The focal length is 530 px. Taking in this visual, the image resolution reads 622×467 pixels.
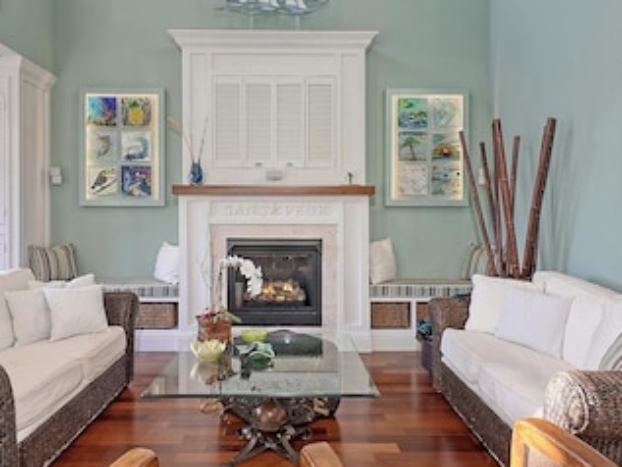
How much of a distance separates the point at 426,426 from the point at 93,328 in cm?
210

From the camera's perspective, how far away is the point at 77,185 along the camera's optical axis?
16.4 feet

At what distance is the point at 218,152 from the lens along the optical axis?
486 cm

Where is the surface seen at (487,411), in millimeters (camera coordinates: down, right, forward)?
(835, 822, 2533)

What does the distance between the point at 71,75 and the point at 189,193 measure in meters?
1.71

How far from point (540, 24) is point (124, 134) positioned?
3.70 meters

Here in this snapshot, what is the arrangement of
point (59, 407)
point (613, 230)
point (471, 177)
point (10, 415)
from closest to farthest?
1. point (10, 415)
2. point (59, 407)
3. point (613, 230)
4. point (471, 177)

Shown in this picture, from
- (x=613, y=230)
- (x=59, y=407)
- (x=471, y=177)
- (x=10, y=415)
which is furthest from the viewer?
(x=471, y=177)

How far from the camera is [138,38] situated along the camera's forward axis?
4.97 m

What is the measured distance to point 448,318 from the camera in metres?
3.55

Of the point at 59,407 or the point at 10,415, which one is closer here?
the point at 10,415

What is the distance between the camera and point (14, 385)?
89.6 inches

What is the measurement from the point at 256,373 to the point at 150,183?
2.97 m

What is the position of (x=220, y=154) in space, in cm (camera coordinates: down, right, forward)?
(-74, -85, 486)

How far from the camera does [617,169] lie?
322 cm

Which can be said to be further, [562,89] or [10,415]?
[562,89]

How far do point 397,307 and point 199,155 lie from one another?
2.29 m

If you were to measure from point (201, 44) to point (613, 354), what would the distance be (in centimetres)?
411

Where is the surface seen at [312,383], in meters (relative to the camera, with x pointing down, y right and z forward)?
(0.69, 0.00, 2.42)

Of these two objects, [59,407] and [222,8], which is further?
[222,8]

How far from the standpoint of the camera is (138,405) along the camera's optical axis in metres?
3.30

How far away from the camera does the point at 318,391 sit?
7.60 ft

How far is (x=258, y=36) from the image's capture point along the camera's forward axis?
188 inches
